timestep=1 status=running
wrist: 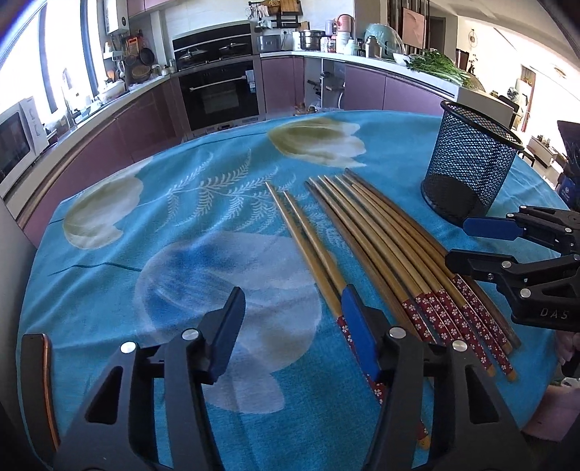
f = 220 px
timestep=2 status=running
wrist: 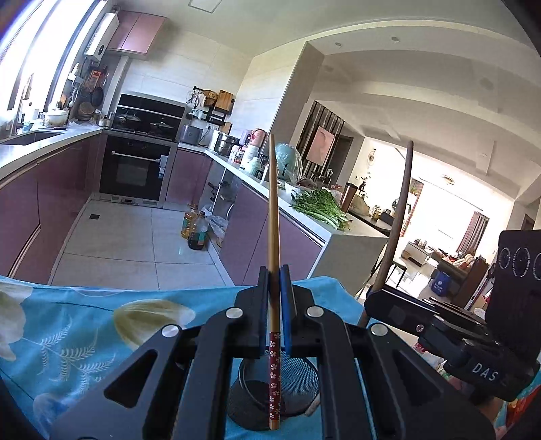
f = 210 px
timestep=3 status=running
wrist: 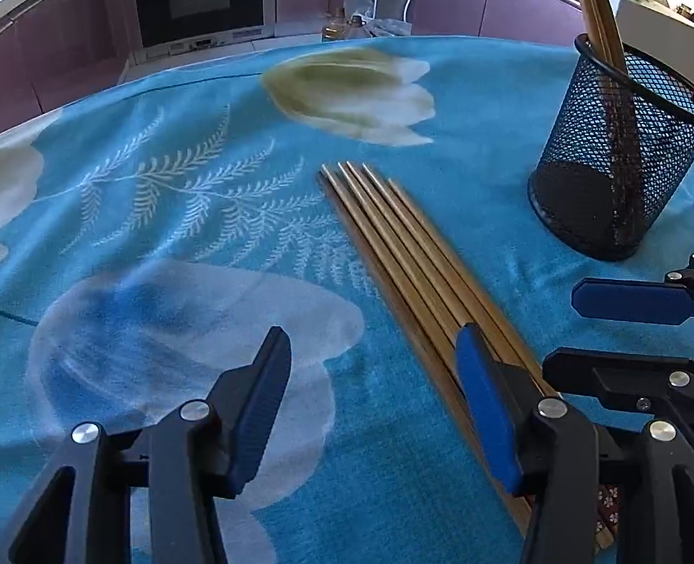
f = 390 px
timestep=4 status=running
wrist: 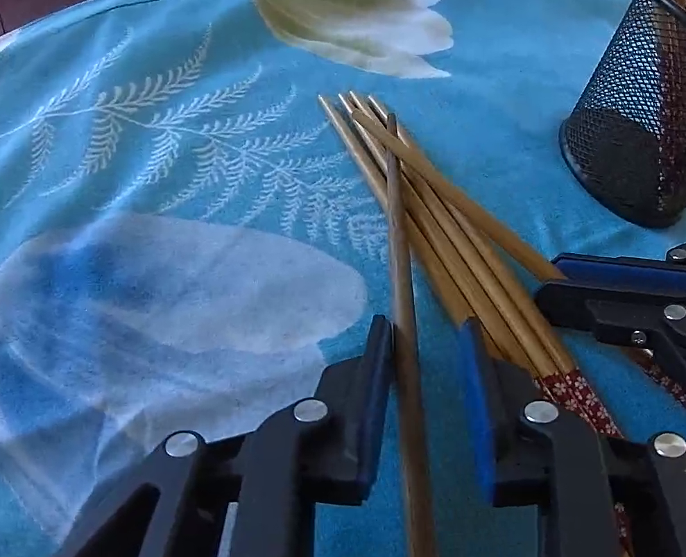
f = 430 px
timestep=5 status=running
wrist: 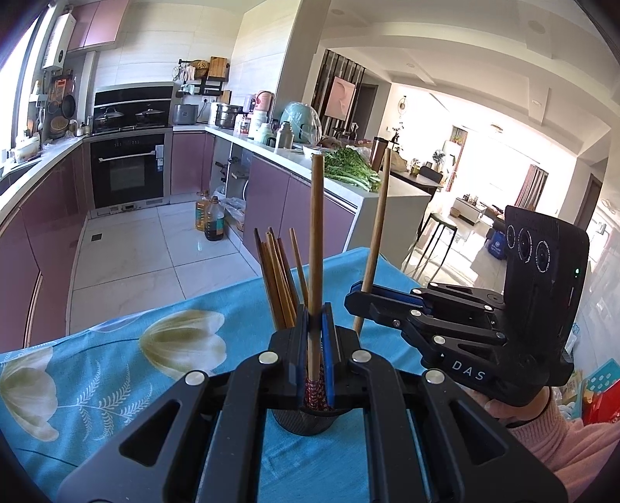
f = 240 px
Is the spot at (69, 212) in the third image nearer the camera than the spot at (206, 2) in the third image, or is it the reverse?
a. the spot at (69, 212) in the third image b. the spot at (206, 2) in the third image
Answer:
a. the spot at (69, 212) in the third image
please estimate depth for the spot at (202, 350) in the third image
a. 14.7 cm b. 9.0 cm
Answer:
a. 14.7 cm
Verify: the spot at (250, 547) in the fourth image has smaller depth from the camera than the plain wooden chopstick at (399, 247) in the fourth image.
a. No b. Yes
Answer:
b. Yes
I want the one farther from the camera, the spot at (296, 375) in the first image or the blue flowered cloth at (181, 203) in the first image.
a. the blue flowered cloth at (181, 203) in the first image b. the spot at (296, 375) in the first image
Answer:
a. the blue flowered cloth at (181, 203) in the first image
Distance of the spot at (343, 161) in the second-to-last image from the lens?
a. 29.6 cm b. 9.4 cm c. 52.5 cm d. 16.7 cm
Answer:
d. 16.7 cm
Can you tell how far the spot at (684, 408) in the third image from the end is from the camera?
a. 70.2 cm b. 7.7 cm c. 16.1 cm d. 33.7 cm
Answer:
b. 7.7 cm
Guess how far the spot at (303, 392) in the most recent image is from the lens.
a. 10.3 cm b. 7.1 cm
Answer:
b. 7.1 cm
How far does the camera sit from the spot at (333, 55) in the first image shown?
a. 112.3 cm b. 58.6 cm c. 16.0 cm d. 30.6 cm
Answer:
a. 112.3 cm
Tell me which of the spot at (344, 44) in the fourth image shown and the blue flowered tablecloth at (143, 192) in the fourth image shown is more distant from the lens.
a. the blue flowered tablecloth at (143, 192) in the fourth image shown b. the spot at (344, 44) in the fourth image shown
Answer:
b. the spot at (344, 44) in the fourth image shown
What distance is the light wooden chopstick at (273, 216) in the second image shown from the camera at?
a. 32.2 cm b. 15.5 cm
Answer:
b. 15.5 cm
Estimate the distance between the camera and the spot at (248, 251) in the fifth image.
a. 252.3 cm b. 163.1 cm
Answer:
b. 163.1 cm
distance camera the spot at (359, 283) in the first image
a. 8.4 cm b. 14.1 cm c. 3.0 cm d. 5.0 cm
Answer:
b. 14.1 cm
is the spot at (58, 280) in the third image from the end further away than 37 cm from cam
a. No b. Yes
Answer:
a. No
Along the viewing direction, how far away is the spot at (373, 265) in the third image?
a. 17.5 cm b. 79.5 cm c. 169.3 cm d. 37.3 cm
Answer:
a. 17.5 cm
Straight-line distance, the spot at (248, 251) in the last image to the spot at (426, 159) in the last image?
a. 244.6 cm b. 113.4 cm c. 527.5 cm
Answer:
c. 527.5 cm
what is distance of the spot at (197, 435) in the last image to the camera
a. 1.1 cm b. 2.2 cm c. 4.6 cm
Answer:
c. 4.6 cm
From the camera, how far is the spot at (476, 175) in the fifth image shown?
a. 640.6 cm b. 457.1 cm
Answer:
b. 457.1 cm
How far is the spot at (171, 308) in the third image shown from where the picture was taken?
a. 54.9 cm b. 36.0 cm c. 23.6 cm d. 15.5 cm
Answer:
d. 15.5 cm
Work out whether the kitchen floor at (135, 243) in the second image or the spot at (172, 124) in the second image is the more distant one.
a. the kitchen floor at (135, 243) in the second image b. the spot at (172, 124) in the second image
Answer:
b. the spot at (172, 124) in the second image
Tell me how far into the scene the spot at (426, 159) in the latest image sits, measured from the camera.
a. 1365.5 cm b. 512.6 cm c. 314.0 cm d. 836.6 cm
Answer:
b. 512.6 cm
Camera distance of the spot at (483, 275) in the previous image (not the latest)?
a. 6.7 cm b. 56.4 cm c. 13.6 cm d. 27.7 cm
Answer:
c. 13.6 cm
